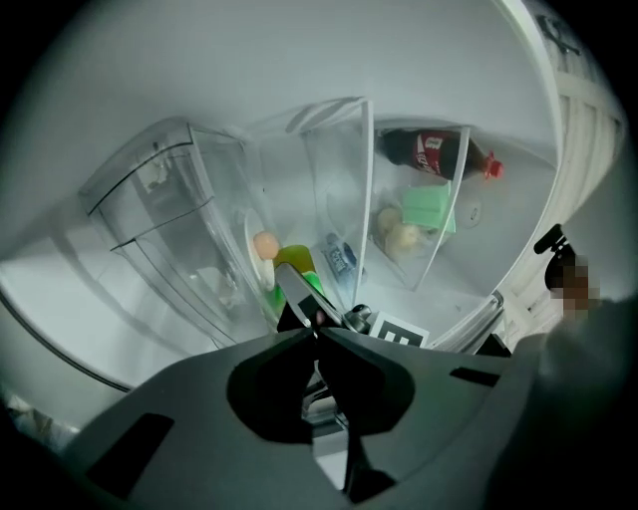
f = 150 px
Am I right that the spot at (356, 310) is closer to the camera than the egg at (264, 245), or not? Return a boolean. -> True
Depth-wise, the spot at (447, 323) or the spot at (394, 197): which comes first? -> The spot at (447, 323).
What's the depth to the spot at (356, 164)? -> 15.9 in.
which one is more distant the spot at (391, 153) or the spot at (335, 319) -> The spot at (391, 153).
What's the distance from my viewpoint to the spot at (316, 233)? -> 20.4 in.
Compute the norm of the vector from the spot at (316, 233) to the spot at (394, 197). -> 11.9 in.
